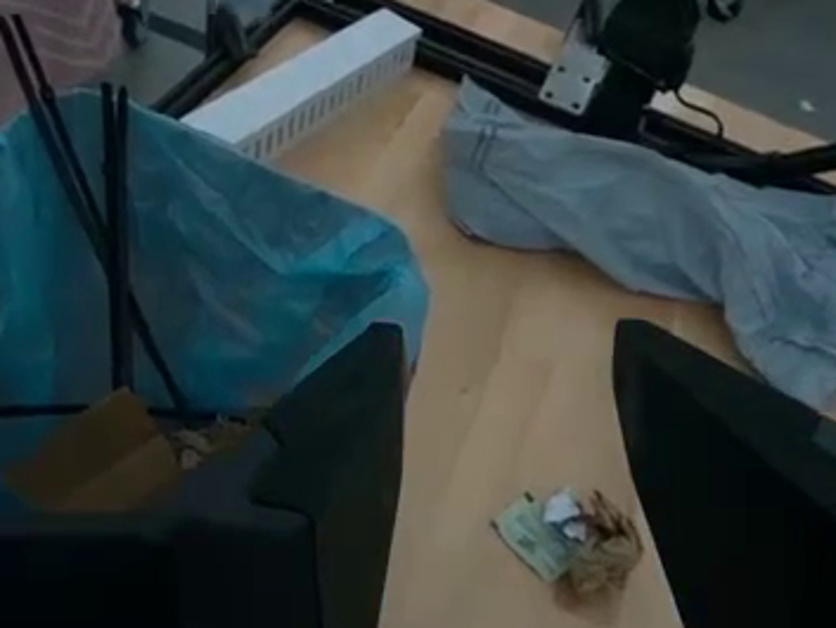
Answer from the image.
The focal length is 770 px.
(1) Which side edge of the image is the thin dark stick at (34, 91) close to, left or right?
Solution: Left.
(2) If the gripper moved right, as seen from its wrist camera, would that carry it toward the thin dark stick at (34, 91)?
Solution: No.
